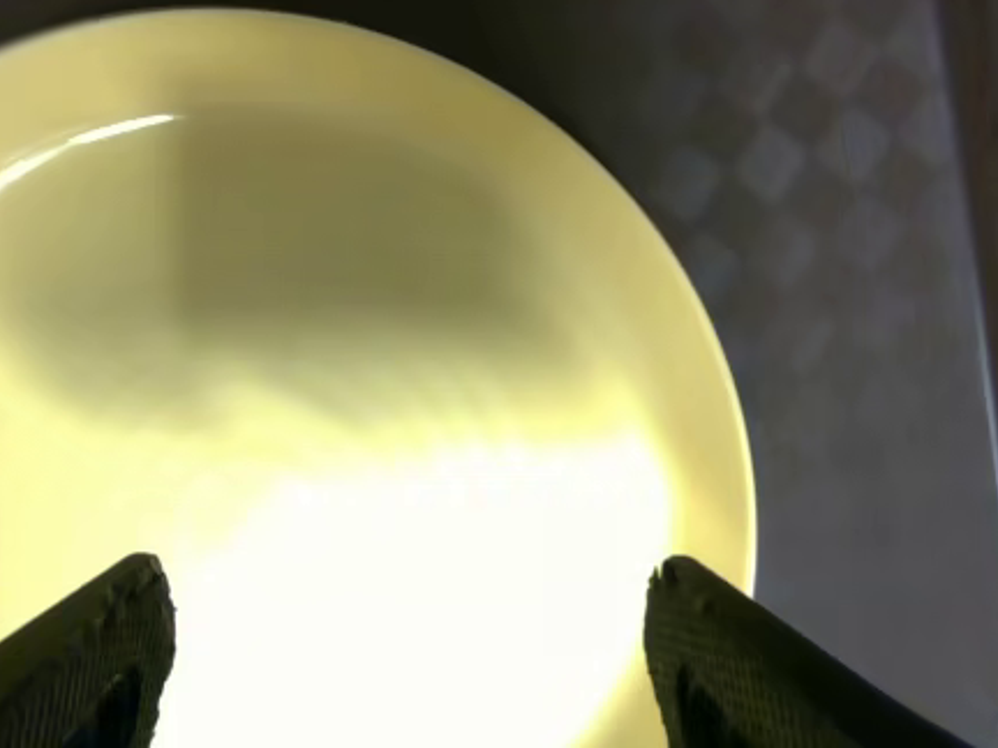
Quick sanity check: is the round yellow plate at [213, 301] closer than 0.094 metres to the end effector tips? yes
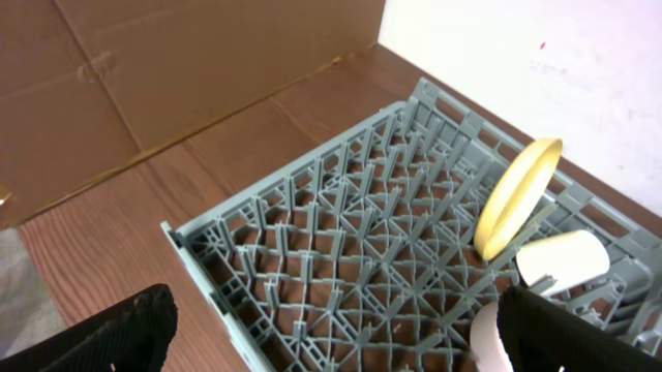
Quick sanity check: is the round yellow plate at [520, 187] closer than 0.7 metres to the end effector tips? yes
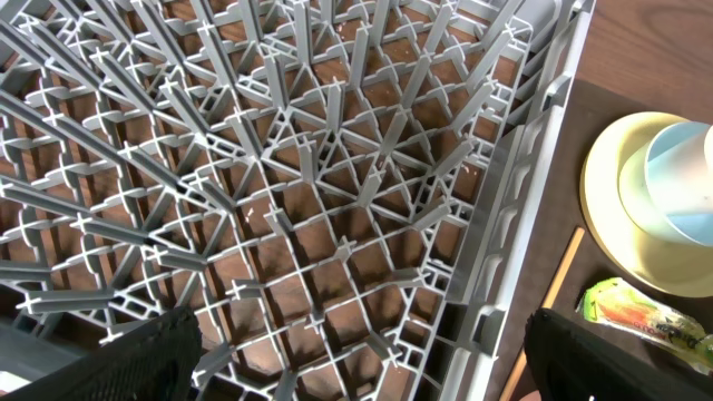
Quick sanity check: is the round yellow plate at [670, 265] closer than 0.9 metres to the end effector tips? yes
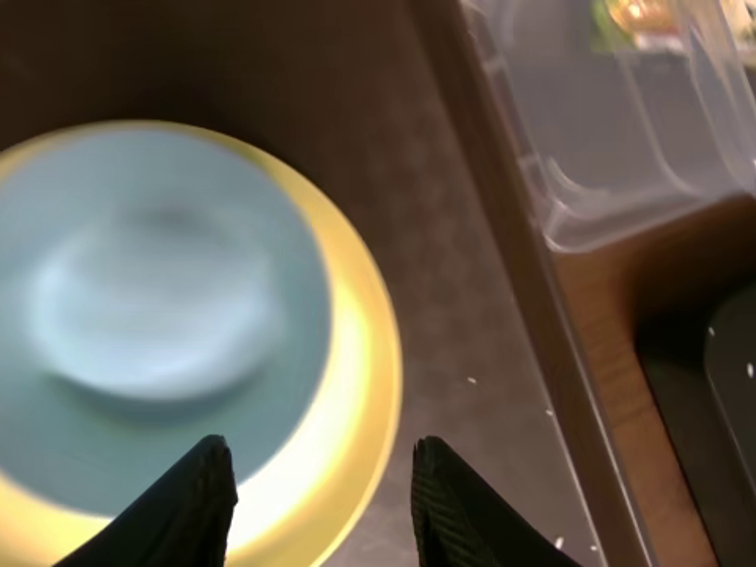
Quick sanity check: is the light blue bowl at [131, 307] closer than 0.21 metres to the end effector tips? yes
